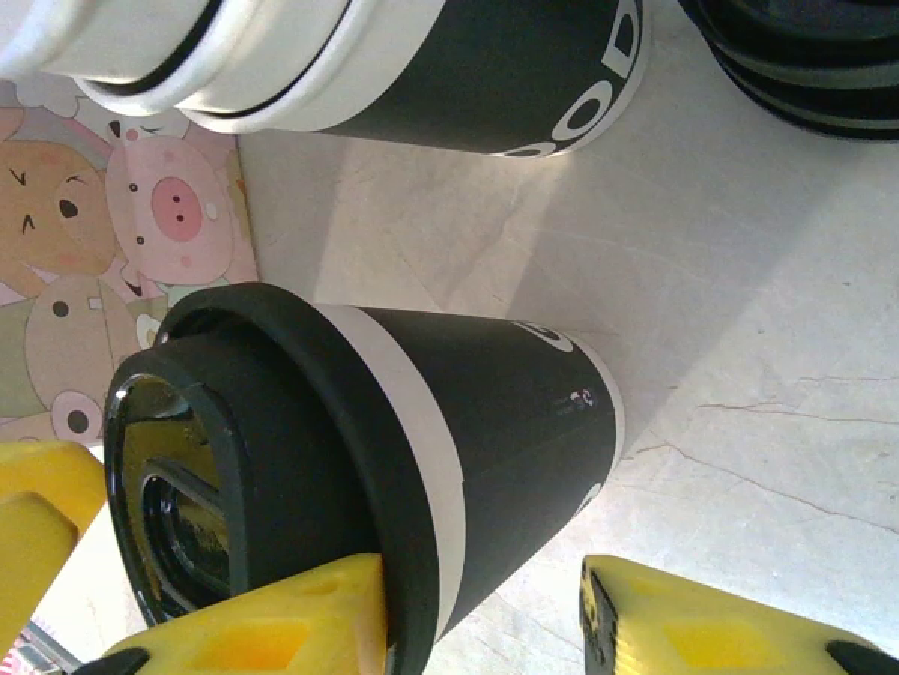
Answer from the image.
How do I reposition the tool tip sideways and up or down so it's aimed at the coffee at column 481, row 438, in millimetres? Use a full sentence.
The gripper is lined up with the coffee at column 481, row 438 once it moves 0 mm left and 10 mm up.
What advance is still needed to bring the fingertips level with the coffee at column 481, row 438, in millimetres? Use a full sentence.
Ignoring sideways offset, the coffee at column 481, row 438 is ahead of the fingertips along the gripper's axis by 27 mm.
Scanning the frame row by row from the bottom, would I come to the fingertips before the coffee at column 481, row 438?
Yes.
